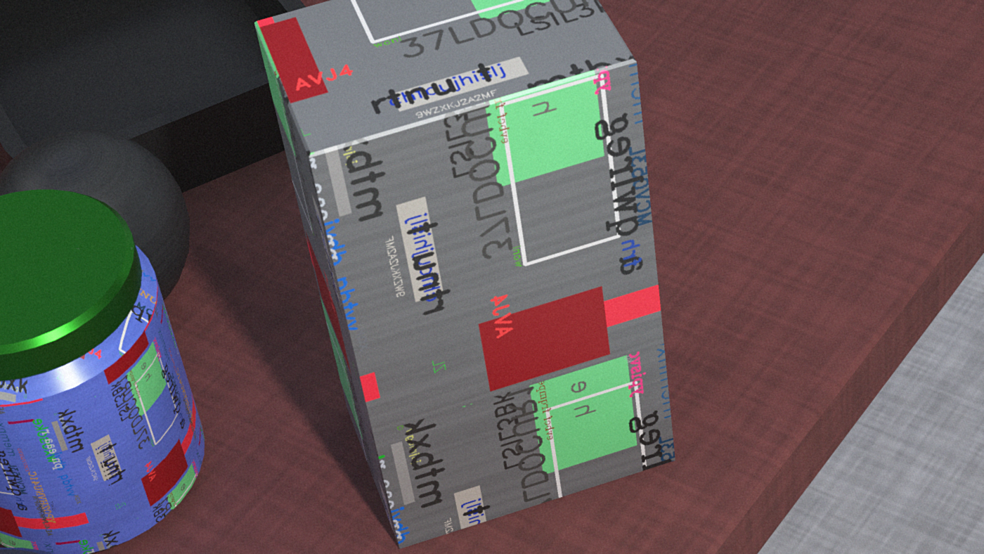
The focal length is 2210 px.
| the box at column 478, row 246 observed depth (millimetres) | 649 |
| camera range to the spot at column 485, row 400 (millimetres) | 691 |
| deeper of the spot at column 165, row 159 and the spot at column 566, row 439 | spot at column 165, row 159 |
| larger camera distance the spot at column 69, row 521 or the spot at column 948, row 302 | spot at column 948, row 302 |
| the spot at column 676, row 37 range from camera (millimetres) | 905 |
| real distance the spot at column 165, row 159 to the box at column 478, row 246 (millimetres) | 245 |
